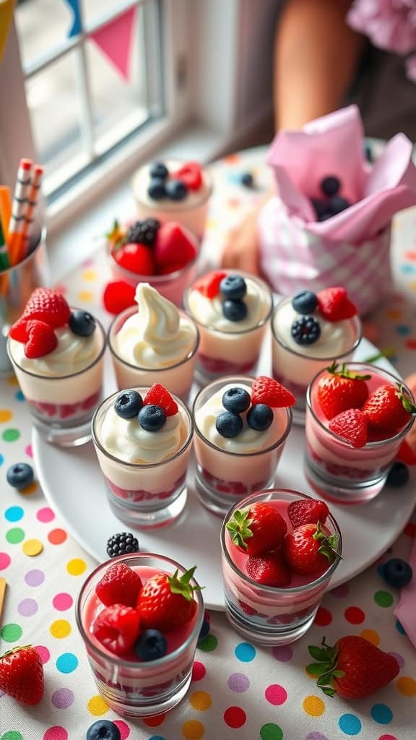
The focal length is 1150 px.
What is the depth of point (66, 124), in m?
1.003
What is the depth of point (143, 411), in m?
0.631
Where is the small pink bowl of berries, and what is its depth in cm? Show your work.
Location: (154, 255)
Edge pixels: (107, 240), (195, 270)
Apparent span = √((195 − 107)² + (270 − 240)²) = 93 px
Real span ≈ 6.1 cm
Depth = focal length × real span / apparent span = 1150 × 6.1 / 93 = 75.4 cm
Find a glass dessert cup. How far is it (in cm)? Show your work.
Location: (132, 674)
Edge pixels: (125, 556), (149, 714)
Apparent span = √((149 − 125)² + (714 − 556)²) = 160 px
Real span ≈ 8.0 cm
Depth = focal length × real span / apparent span = 1150 × 8.0 / 160 = 57.5 cm
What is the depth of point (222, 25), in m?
0.938
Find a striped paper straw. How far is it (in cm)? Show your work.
Location: (19, 209)
Edge pixels: (11, 265), (25, 159)
Apparent span = √((25 − 11)² + (265 − 159)²) = 107 px
Real span ≈ 6.7 cm
Depth = focal length × real span / apparent span = 1150 × 6.7 / 107 = 72.0 cm
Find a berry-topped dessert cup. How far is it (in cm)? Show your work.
Location: (140, 631)
Edge pixels: (139, 553), (143, 715)
Apparent span = √((143 − 139)² + (715 − 553)²) = 162 px
Real span ≈ 8.1 cm
Depth = focal length × real span / apparent span = 1150 × 8.1 / 162 = 57.5 cm
